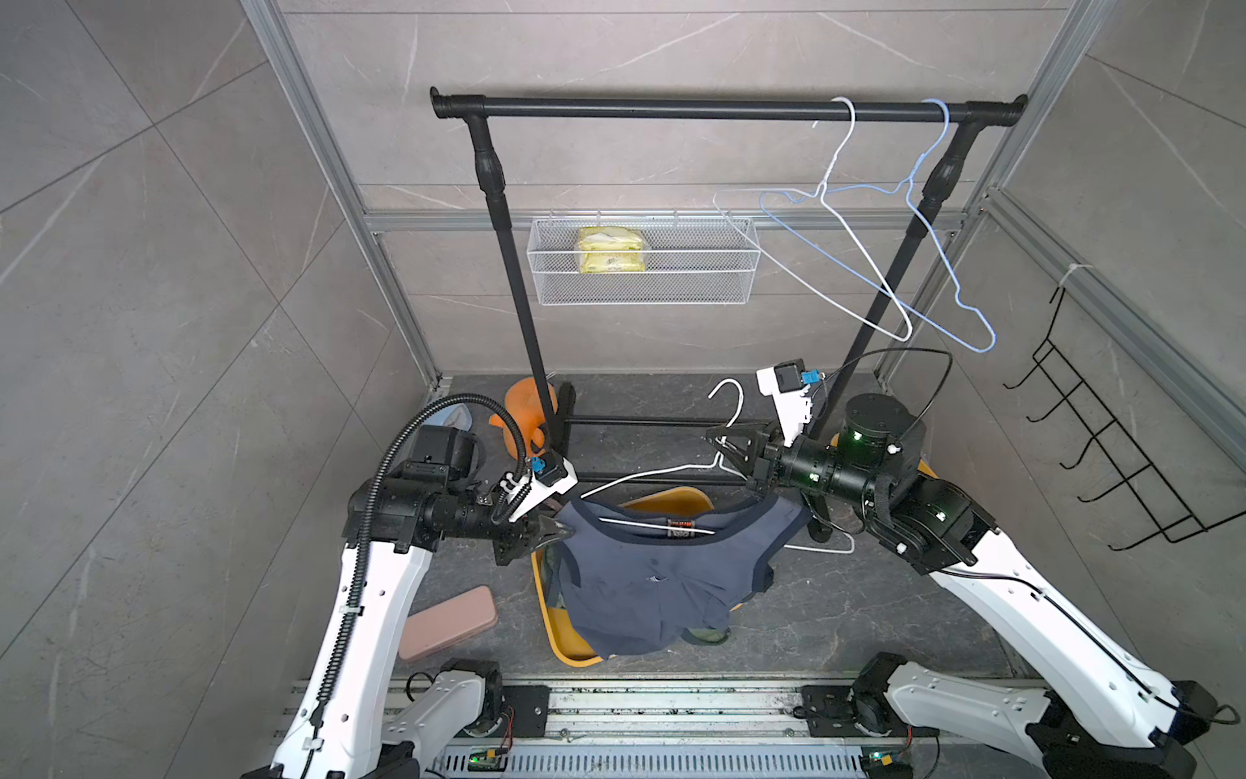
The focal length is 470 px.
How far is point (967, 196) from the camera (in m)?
0.916
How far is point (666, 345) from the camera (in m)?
1.192
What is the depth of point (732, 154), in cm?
85.2
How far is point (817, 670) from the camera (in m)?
0.796
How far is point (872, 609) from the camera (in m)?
0.859
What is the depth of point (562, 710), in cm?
76.5
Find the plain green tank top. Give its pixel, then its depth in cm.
(708, 634), 76.5 cm
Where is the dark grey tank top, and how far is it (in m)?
(625, 581), 0.750 m
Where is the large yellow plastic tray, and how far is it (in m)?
(570, 645), 0.815 m
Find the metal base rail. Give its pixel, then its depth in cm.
(593, 731), 74.6 cm
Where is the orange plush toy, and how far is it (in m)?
(522, 396), 1.074 m
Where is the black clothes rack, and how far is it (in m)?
(941, 180), 0.577 m
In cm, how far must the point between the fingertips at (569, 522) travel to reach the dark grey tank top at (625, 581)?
17.1
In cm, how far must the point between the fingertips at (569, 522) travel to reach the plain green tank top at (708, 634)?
31.7
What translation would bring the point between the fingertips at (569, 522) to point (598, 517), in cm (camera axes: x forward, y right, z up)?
1.2, 3.8, 0.5
